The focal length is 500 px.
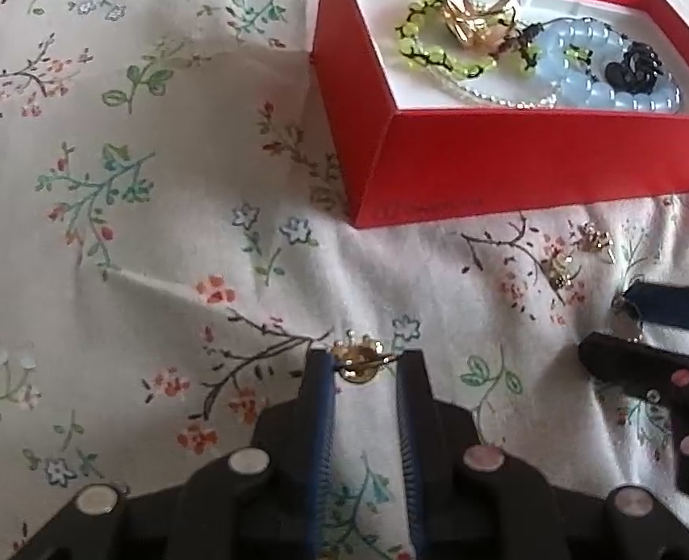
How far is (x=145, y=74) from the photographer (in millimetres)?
172

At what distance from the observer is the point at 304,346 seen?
0.477ft

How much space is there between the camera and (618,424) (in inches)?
5.95

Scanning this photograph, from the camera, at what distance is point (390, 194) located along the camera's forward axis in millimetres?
154

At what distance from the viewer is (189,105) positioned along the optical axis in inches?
6.65

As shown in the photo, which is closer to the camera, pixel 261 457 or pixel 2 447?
pixel 261 457

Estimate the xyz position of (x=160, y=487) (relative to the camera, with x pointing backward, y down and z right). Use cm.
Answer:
(-12.6, 5.9, -5.2)

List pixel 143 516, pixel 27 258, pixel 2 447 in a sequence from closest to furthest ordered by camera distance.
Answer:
pixel 143 516
pixel 2 447
pixel 27 258

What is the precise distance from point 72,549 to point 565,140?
163mm

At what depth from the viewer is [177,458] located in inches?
5.09

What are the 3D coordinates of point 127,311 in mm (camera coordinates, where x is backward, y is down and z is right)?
(-141, 10, -66)

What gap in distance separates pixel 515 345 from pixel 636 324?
0.190ft

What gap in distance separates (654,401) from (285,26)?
20.9 cm

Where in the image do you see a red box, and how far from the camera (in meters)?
(544, 154), 0.148 meters

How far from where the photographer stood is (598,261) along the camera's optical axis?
0.588 ft

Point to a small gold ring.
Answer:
[357,357]

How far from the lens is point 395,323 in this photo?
6.25 inches

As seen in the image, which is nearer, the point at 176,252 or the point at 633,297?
the point at 176,252

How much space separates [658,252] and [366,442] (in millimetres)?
152
